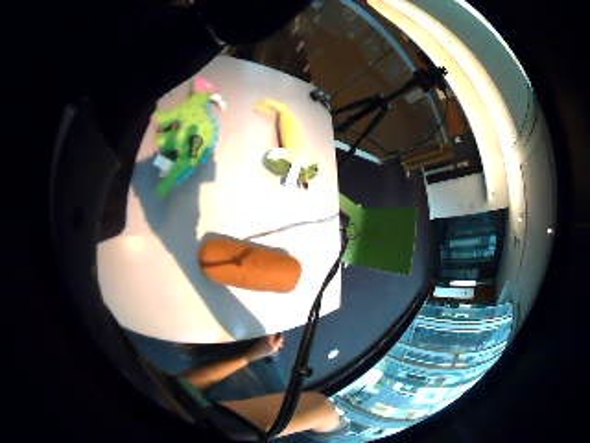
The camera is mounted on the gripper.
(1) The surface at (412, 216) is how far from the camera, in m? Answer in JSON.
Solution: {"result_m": 0.669}
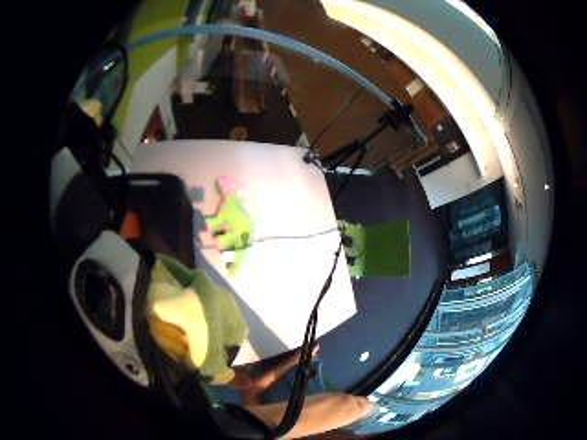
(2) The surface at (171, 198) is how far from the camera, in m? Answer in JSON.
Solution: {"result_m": 0.245}
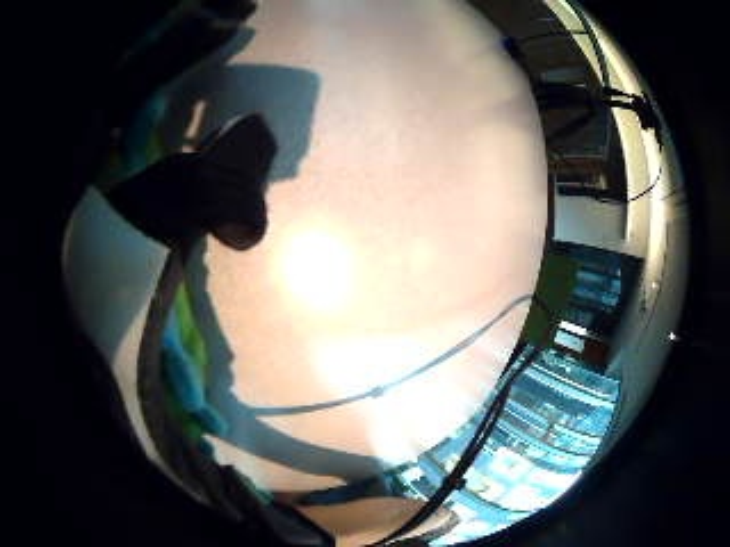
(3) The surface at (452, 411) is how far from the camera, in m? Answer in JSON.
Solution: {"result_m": 0.138}
